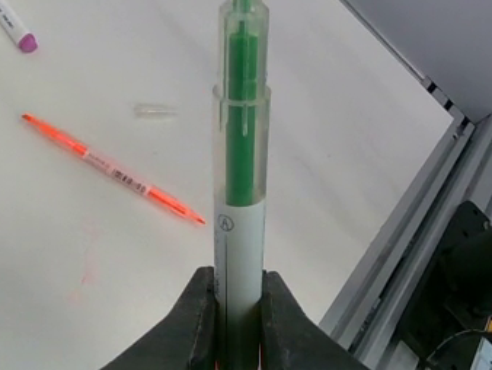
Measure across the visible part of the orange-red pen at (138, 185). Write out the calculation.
Real size ≈ 13.8 cm
Edge pixels: (22, 116), (203, 224)
Size in pixels = √((203 - 22)² + (224 - 116)²) = 211 px
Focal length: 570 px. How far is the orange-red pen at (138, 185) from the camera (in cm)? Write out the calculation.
Distance from the camera = focal length × real size / size in pixels = 570 × 13.8 / 211 = 37.3 cm
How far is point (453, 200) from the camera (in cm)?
56.9
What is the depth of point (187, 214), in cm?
39.3
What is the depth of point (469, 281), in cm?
47.2
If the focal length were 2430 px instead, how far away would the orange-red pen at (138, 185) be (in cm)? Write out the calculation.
Distance from the camera = focal length × real size / size in pixels = 2430 × 13.8 / 211 = 158.9 cm
